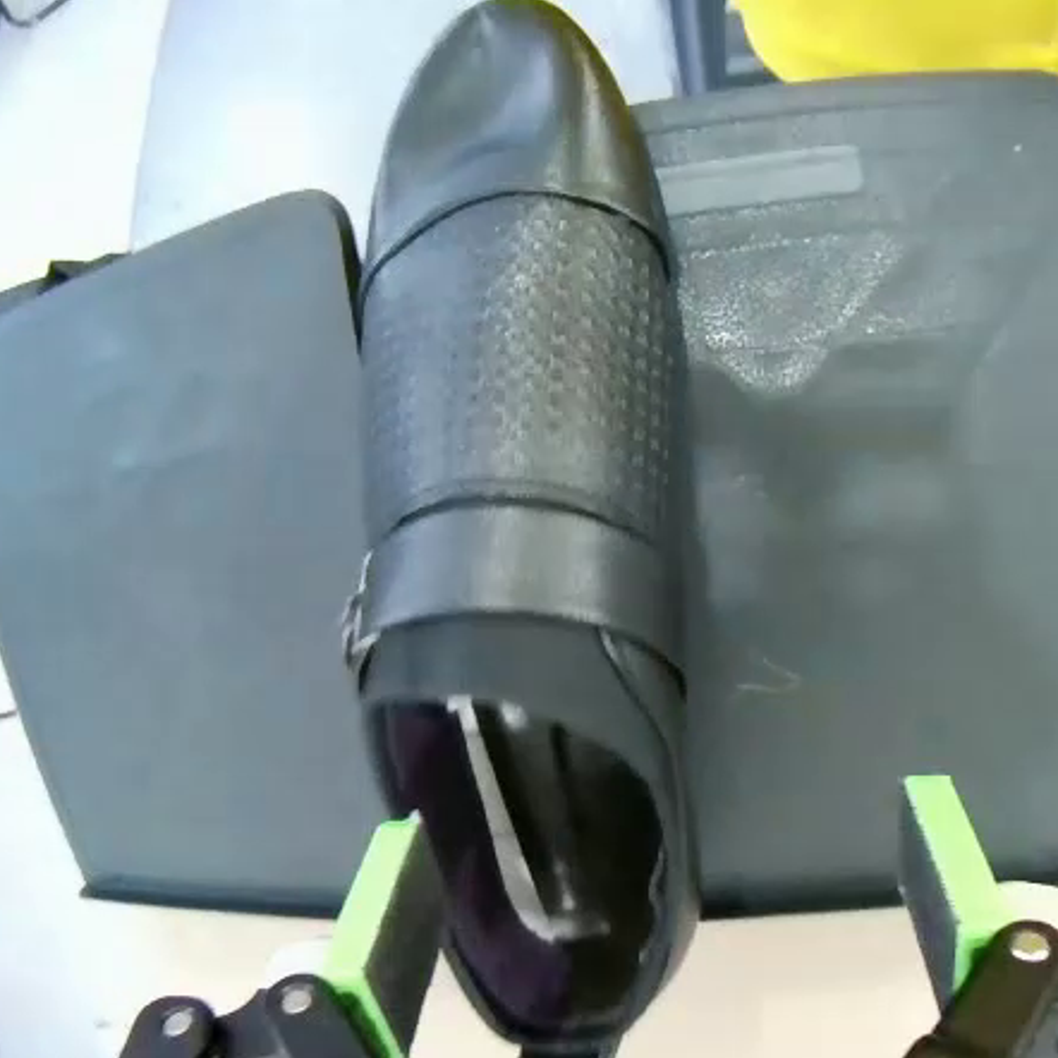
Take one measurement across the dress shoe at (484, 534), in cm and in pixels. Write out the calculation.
Real size ~ 7.1 cm
Endpoints: (367, 537), (683, 530)
Size in pixels = sqrt((683 - 367)**2 + (537 - 530)**2) = 316 px
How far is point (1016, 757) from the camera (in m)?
0.250
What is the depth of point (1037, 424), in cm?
22.3
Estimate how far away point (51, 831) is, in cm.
146.9
